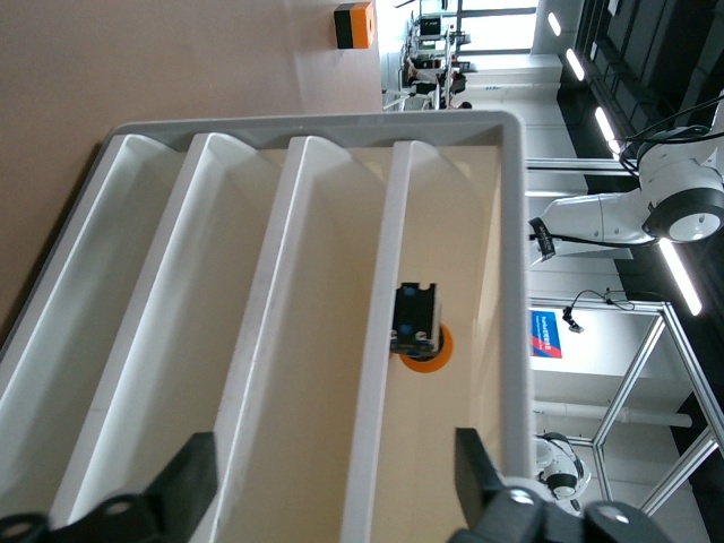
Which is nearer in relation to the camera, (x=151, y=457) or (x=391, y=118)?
(x=151, y=457)

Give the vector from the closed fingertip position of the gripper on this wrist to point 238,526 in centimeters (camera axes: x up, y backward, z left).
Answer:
(-5.6, -4.1, 5.0)

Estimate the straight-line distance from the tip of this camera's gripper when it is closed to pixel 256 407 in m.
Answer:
0.07

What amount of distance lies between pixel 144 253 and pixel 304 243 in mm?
132

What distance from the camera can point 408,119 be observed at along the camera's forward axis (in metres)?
0.27

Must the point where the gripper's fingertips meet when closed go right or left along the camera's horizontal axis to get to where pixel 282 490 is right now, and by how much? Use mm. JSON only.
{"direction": "left", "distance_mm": 35}

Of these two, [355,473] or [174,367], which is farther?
[174,367]

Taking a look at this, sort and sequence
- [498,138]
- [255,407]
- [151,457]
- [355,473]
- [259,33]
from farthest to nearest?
[259,33]
[498,138]
[151,457]
[255,407]
[355,473]

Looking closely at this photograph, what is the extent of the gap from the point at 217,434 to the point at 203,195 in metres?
0.15

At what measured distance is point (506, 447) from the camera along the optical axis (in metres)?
0.18

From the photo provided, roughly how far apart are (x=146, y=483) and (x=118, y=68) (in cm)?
28.9

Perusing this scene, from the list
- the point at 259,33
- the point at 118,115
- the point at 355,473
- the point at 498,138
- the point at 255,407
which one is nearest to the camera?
the point at 355,473

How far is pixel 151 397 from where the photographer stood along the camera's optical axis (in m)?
0.24

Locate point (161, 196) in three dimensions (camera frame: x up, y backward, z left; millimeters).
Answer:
(59, -322, 151)

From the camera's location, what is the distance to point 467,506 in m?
0.13

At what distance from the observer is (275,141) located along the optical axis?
0.29m

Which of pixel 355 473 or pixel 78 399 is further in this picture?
pixel 78 399

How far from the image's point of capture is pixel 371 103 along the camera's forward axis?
124.7 cm

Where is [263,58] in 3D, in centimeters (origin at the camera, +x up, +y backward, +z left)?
(27.9, -55.7, 13.1)

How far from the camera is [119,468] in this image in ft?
0.74

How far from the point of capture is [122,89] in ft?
1.08

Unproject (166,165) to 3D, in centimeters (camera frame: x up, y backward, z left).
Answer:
(8.0, -31.5, 14.3)

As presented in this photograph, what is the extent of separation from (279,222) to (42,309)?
0.15 m

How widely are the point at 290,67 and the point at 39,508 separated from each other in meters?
0.60

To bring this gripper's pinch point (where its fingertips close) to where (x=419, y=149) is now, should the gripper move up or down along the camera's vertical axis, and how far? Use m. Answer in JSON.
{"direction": "up", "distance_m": 0.141}

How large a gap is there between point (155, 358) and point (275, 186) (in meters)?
0.14

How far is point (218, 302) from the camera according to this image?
0.940 feet
